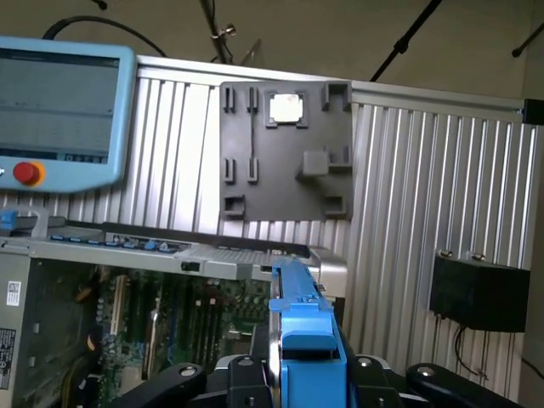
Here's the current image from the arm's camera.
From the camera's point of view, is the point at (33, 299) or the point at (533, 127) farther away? point at (533, 127)
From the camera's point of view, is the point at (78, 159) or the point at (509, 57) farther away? point at (509, 57)
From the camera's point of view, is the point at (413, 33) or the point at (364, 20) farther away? point at (364, 20)
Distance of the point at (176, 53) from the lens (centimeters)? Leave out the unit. 137.4
